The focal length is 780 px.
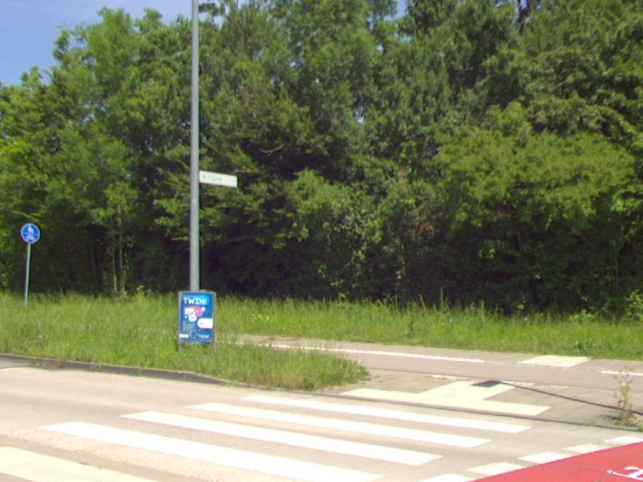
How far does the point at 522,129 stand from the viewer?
22.6 m

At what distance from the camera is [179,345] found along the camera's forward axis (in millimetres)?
14204

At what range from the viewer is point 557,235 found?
65.3ft

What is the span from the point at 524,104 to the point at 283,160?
281 inches

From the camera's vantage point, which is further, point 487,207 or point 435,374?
point 487,207

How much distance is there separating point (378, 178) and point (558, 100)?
17.3ft

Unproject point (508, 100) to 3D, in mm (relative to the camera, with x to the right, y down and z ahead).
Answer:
(5460, -4032, 23440)

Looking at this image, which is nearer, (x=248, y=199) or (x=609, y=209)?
(x=609, y=209)

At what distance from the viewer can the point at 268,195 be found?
2427cm

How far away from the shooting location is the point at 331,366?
39.8ft

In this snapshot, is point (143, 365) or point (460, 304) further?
point (460, 304)

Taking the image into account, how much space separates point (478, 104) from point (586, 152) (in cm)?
634

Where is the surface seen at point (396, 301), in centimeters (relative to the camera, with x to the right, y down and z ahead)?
(210, 165, 2217)

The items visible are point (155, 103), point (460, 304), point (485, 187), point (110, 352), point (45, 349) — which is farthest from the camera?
point (155, 103)

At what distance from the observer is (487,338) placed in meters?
16.2

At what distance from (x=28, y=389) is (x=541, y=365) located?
816 cm

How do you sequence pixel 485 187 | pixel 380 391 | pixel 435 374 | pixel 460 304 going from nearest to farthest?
pixel 380 391, pixel 435 374, pixel 485 187, pixel 460 304

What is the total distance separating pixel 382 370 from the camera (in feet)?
42.3

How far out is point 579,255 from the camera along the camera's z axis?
1956 cm

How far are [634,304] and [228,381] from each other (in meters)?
11.6

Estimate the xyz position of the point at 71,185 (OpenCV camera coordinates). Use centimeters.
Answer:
(-1005, -215, 3094)

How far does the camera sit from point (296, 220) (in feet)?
75.2

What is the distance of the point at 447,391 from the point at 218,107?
1735cm
